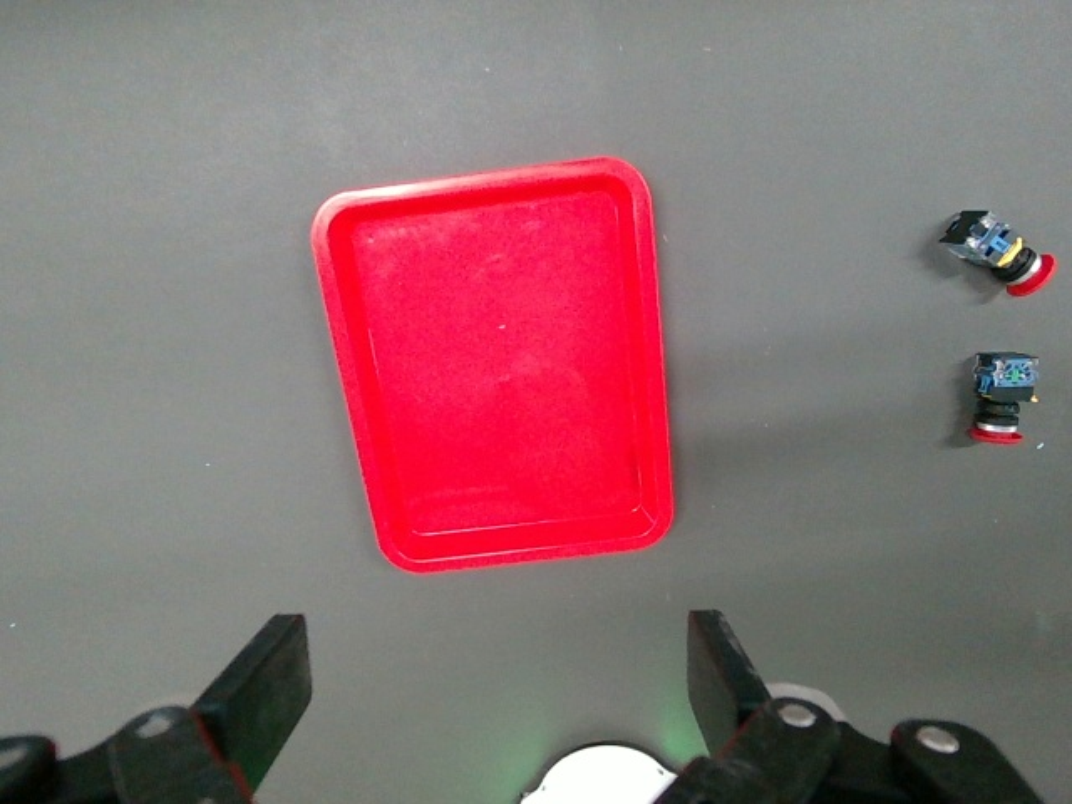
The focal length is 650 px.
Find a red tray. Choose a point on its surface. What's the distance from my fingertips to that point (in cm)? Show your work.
Where the fingertips would meet: pixel (500, 654), depth ≈ 16.4 cm
Red tray: pixel (493, 297), depth ≈ 54.0 cm
Ahead = object depth − fingertip depth = 54.0 − 16.4 = 37.6 cm
Right of the fingertips ≈ -2.9 cm
Down from the fingertips ≈ -15.5 cm
Total distance = √(ahead² + right² + down²) = √(37.6² + (-2.9)² + (-15.5)²) = 40.8 cm
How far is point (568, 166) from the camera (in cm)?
49.8
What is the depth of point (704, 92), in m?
0.49
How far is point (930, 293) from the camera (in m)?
0.54
